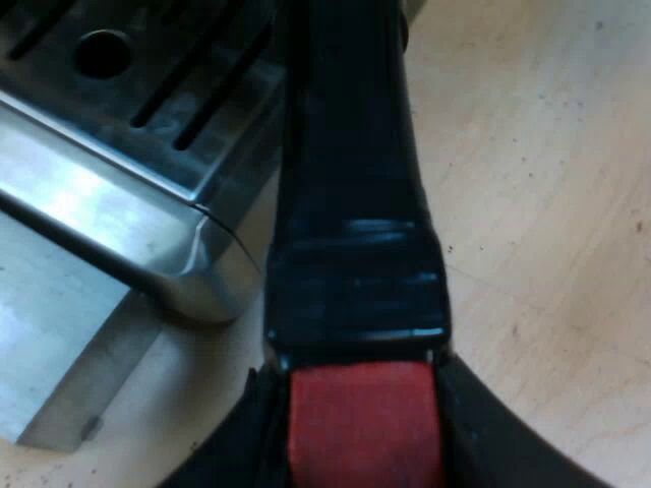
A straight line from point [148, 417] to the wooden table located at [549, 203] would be eighteen centimetres long.
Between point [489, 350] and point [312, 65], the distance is sixteen centimetres.
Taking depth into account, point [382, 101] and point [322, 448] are six centimetres apart.
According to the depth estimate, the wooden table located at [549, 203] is twenty-six centimetres from the camera.
